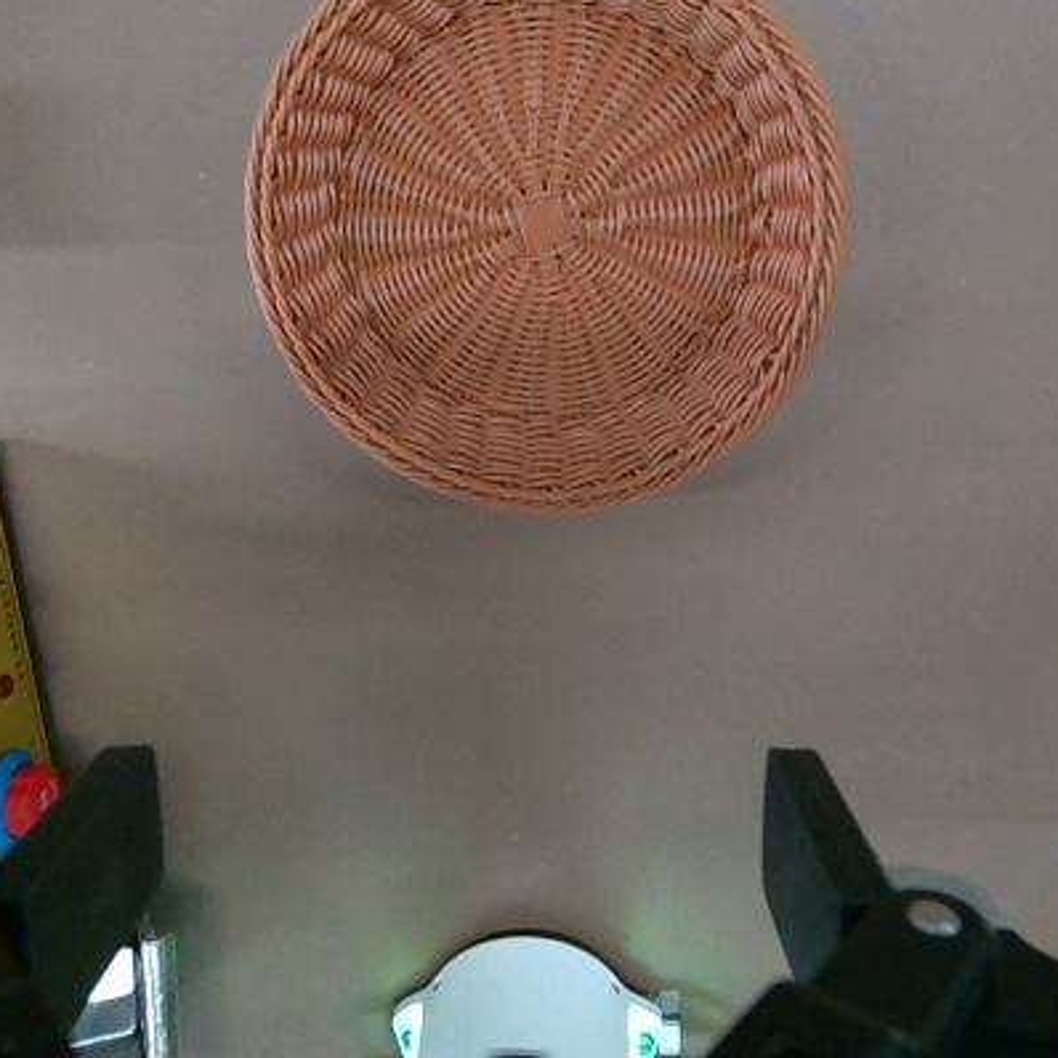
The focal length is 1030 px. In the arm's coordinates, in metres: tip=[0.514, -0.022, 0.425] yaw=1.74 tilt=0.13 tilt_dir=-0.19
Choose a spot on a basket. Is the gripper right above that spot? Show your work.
Basket: at (548, 179)
Where the gripper would land: (554, 315)
Offset right in the image ≈ -0.003 m
Offset up in the image ≈ 0.073 m
Image right, in the arm's axes = (cos(yaw), sin(yaw)) = (cos(1.74), sin(1.74)) = (-0.168, 0.986)
Image up, in the arm's axes = (-sin(yaw), cos(yaw)) = (-0.986, -0.168)
Move = offset right × image right + offset up × image up = -0.003 × (-0.168, 0.986) + 0.073 × (-0.986, -0.168) = (-0.071, -0.015) m
Target = tip + move = (0.514, -0.022) + (-0.071, -0.015) = (0.443, -0.037) m
Distance to move = √((-0.071)² + (-0.015)²) = 0.073 m
Lined up (within 0.02 m)? 0.073 ≥ 0.02, so no
